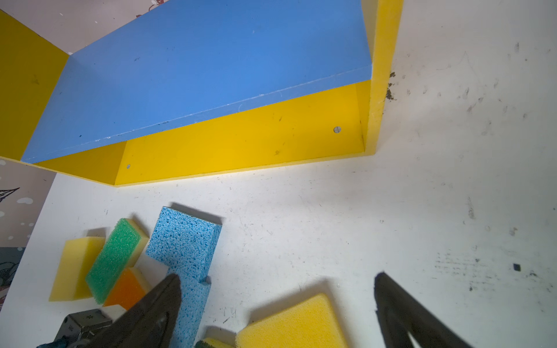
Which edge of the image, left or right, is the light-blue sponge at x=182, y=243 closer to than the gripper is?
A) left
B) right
A

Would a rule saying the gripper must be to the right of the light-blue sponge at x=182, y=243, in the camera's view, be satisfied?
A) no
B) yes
B

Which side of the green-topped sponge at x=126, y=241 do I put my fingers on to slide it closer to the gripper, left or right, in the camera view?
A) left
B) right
A

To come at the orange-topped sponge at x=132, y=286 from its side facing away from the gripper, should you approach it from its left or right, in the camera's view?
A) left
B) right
A

